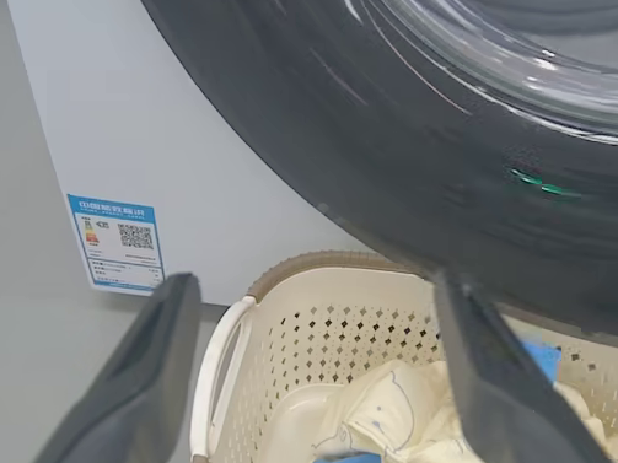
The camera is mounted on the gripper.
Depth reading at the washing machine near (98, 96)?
0.343 meters

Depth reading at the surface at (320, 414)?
0.447 meters

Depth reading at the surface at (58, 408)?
0.450 meters

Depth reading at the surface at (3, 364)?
0.469 meters

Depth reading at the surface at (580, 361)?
0.401 meters

